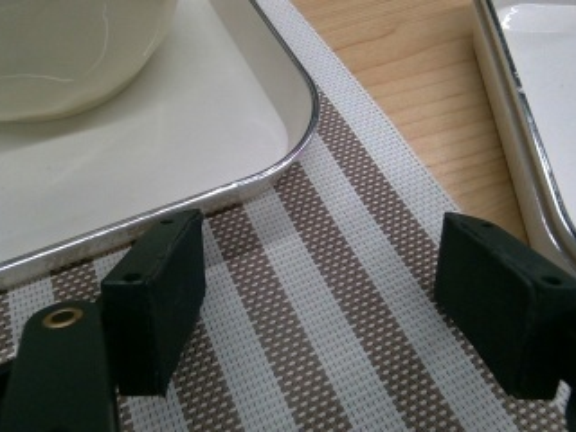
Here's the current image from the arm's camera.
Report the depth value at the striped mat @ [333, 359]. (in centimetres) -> ~9.6 cm
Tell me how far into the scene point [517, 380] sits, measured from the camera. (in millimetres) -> ~67 mm
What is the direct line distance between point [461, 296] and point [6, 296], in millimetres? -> ~114 mm
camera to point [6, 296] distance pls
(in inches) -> ~4.0 in
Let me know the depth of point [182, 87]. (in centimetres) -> ~14.2 cm
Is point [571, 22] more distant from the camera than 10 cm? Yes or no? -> yes
